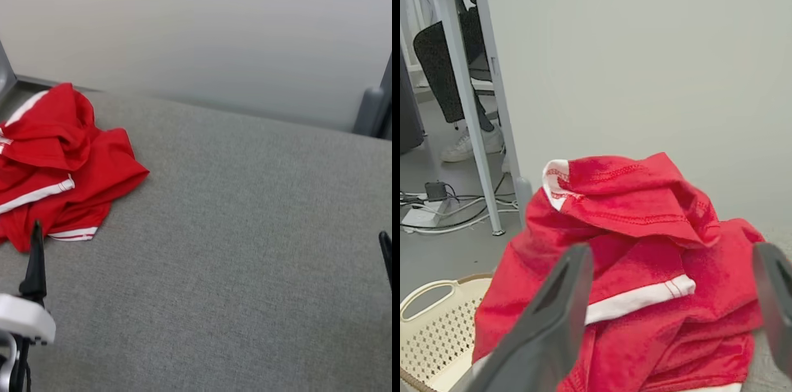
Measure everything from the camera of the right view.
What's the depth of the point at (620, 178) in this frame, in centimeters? Looks like 27.5 cm.
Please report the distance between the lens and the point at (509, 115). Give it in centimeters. About 96.4 cm.
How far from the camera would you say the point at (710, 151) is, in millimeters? Depth: 770 mm.
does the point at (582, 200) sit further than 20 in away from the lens no
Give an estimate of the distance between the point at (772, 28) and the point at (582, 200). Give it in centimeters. Just about 54.7 cm.
